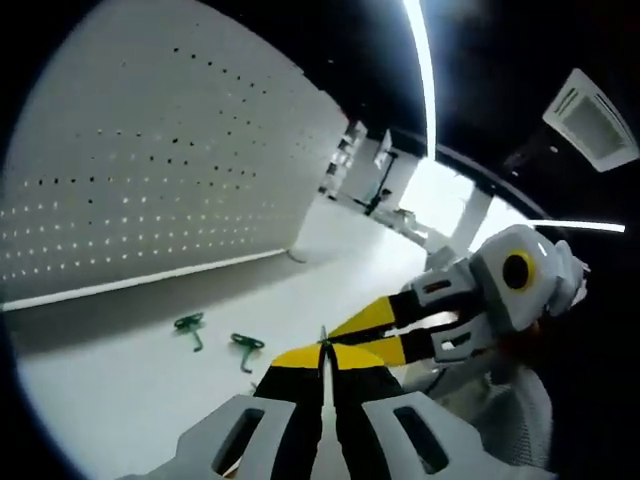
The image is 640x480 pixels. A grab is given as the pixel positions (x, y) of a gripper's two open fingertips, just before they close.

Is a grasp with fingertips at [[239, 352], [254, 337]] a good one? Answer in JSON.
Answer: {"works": true}

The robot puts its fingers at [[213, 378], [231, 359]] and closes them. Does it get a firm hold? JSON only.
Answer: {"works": false, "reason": "misses"}

